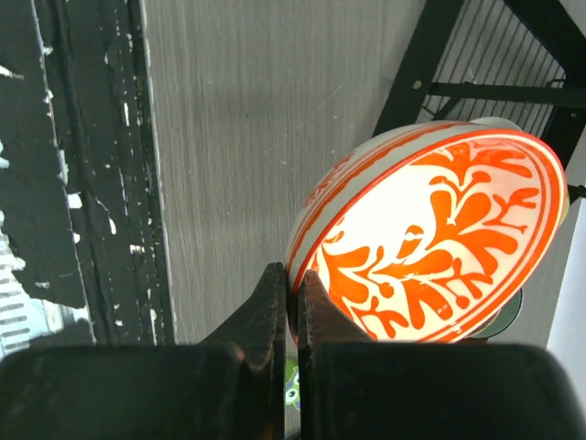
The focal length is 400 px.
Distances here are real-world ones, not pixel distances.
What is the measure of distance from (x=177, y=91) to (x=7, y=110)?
0.380ft

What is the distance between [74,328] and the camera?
0.33 metres

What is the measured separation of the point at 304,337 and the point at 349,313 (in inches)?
4.25

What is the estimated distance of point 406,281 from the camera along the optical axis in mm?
192

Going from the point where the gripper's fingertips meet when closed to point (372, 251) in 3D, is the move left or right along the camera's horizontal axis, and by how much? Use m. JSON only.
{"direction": "right", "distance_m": 0.037}

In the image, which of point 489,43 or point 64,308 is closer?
point 64,308

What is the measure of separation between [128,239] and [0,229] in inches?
3.44

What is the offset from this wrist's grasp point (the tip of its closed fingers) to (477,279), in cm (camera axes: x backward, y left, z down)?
(-3.2, -8.6, 0.8)

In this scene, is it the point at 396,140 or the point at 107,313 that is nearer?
the point at 396,140

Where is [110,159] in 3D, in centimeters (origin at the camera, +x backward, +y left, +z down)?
(-31.1, 14.2, -4.7)

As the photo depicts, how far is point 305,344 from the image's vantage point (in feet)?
0.24

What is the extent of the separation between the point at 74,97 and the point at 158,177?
83 mm

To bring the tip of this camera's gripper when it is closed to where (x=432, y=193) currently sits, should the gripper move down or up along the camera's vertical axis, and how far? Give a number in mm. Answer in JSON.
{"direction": "up", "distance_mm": 31}

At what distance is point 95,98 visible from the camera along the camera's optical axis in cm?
29.5

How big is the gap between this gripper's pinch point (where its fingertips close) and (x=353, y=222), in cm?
4.1

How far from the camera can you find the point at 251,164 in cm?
37.0

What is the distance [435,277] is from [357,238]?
0.04 m

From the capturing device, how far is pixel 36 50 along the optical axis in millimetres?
270

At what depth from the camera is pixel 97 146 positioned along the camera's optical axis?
304 millimetres

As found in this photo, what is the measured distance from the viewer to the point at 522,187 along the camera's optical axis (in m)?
0.15

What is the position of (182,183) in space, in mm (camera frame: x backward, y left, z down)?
(-344, 95, -31)

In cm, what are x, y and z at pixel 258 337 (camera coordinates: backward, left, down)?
(-7.9, 0.7, 2.3)

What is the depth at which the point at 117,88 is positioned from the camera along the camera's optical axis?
0.30m

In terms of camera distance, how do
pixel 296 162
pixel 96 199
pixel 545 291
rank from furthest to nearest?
1. pixel 545 291
2. pixel 296 162
3. pixel 96 199

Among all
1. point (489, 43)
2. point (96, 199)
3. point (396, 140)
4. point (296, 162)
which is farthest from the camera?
point (489, 43)

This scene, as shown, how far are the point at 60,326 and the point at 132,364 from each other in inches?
13.77

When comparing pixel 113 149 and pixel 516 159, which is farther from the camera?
pixel 113 149
